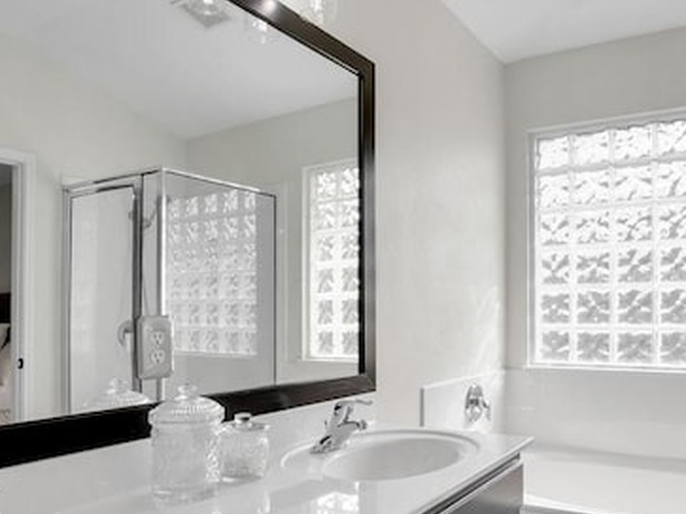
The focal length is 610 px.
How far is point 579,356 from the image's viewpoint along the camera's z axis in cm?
296

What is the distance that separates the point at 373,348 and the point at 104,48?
44.4 inches

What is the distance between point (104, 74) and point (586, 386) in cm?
247

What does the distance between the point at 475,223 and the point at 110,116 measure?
186cm

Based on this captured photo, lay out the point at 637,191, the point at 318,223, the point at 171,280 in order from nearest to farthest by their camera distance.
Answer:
the point at 171,280
the point at 318,223
the point at 637,191

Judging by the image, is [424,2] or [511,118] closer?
[424,2]

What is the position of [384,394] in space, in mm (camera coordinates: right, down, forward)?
(146, 471, 2067)

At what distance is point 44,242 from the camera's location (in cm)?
117

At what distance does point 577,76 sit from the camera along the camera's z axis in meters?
3.05

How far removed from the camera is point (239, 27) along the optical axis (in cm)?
162

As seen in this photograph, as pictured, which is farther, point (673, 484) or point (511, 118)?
point (511, 118)

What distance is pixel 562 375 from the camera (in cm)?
293

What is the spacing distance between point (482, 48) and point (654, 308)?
150 centimetres

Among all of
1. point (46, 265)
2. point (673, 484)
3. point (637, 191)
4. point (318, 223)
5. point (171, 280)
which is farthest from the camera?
point (637, 191)

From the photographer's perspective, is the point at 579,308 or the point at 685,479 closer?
the point at 685,479

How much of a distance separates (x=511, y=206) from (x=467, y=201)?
22.0 inches

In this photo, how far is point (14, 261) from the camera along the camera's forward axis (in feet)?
3.68

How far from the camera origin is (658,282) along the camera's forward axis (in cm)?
277

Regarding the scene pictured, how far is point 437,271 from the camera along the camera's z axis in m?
2.45

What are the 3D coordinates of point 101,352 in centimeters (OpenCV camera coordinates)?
(-46, 19, 125)

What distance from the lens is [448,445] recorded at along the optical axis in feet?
5.47

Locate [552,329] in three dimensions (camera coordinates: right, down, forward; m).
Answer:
(1.09, 0.38, 3.05)

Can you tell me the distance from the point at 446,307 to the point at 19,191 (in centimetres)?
172
